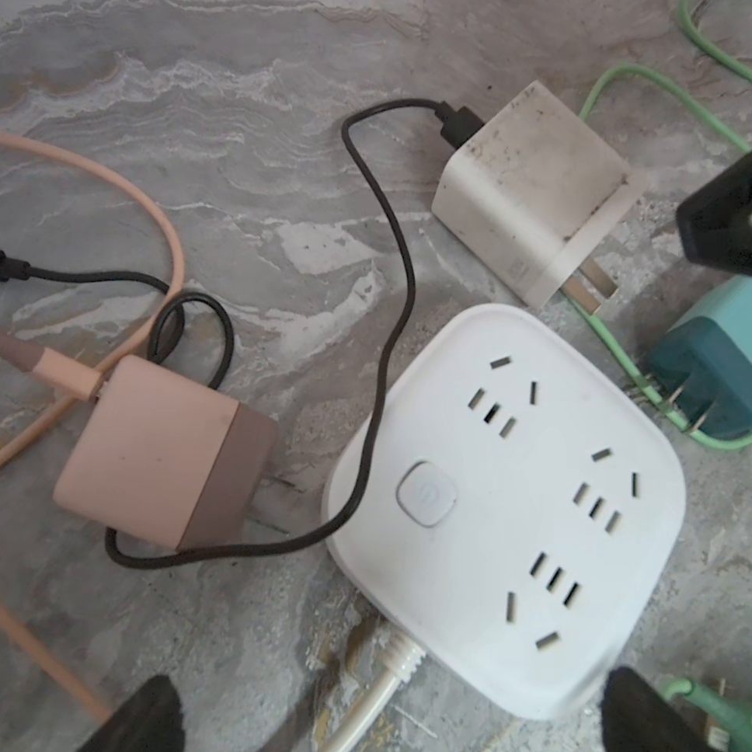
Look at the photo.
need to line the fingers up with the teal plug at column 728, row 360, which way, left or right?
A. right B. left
A
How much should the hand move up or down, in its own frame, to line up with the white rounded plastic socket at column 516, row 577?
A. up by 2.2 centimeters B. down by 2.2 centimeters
B
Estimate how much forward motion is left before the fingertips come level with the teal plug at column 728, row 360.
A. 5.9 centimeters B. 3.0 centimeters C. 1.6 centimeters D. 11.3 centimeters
D
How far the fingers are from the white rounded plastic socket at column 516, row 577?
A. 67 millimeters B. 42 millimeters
A
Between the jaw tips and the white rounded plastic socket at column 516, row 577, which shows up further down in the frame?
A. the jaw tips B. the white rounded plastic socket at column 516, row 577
A
